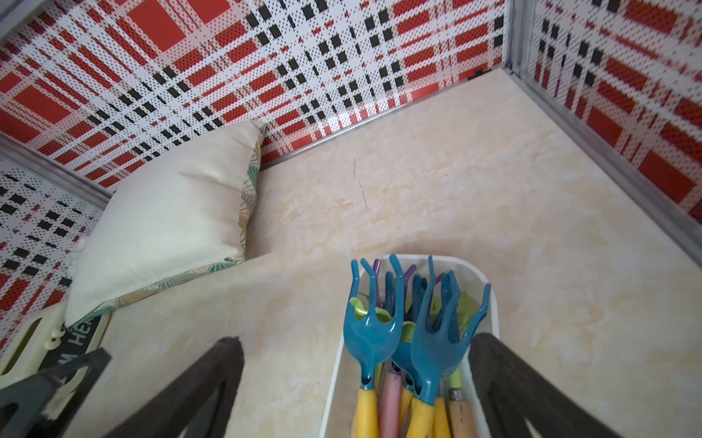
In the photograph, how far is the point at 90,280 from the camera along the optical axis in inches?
18.08

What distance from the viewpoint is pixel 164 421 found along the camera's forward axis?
2.52 inches

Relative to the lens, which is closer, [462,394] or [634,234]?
[462,394]

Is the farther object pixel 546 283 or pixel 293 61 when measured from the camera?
pixel 293 61

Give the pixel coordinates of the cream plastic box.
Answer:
(49, 323)

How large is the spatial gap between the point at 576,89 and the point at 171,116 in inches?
34.94

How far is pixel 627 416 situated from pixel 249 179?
641 mm

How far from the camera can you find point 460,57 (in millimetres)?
581

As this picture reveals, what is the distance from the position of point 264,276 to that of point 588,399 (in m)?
0.471

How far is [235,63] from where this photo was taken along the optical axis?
0.559 meters

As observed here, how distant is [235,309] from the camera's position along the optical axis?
0.461 metres

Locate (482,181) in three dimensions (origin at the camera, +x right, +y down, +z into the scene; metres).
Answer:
(0.218, -0.054, 0.414)

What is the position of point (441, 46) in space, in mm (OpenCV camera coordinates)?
(203, -363, 564)

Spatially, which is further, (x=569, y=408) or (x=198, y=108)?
(x=198, y=108)

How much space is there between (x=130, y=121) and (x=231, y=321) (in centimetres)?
56.0

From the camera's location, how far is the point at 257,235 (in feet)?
1.814

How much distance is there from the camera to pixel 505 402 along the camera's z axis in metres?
0.080

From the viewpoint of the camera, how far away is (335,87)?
0.619 metres
